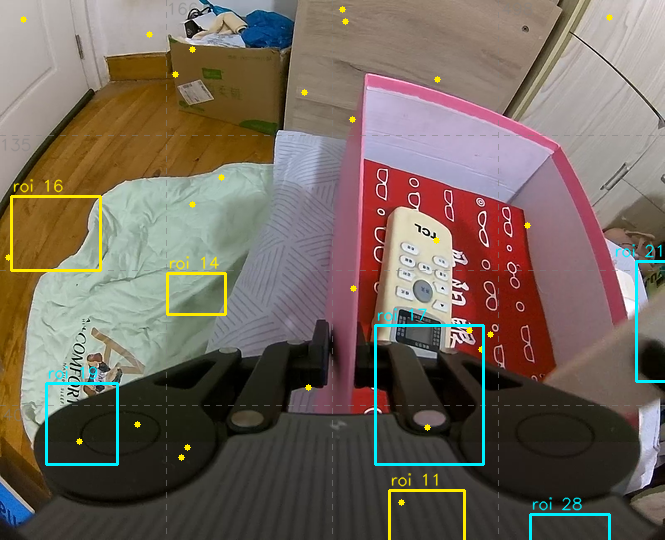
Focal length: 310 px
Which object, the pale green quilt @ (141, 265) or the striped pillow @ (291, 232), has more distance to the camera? The pale green quilt
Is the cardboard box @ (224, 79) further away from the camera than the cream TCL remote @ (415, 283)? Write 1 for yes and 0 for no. 1
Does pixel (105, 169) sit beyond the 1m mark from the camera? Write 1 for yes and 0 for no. 0
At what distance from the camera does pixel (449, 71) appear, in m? About 0.48m
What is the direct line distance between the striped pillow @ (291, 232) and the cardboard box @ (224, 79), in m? About 0.62m
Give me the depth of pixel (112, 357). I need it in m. About 0.43m
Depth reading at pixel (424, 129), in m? About 0.24m
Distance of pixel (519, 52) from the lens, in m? About 0.40m
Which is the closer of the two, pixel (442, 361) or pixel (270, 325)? Pixel (442, 361)
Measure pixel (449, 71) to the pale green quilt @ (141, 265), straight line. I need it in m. About 0.70m
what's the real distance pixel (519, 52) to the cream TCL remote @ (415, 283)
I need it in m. About 0.52m
